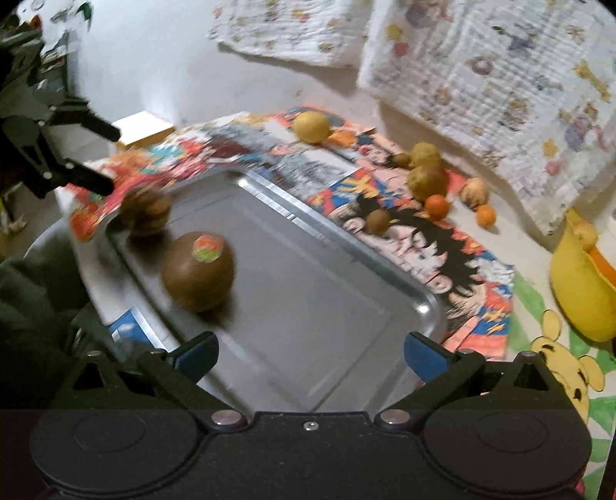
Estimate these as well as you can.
> Which one is more distant from the lens: the surface at x=282, y=362 or the surface at x=270, y=194? Tell me briefly.
Farther: the surface at x=270, y=194
> Can you estimate how far the surface at x=246, y=80 is from the surface at x=270, y=194 (cm)? Tell me briefly.
Looks like 54 centimeters.
> For this image, determine the depth of the surface at x=273, y=28. Use cm. Tell me briefly.
Close to 49 centimeters.
> From this vantage point, how far off is the surface at x=498, y=320 (cm)? Tell me briefly.
Close to 24 centimeters.
> How much further away from here is the surface at x=246, y=80 than the surface at x=506, y=78 (cm)? Tell me briefly.
Roughly 35 centimeters farther from the camera.
> What's the range from the camera to the surface at x=394, y=340 (cm)? Answer in a sentence.
It's about 23 centimeters away.
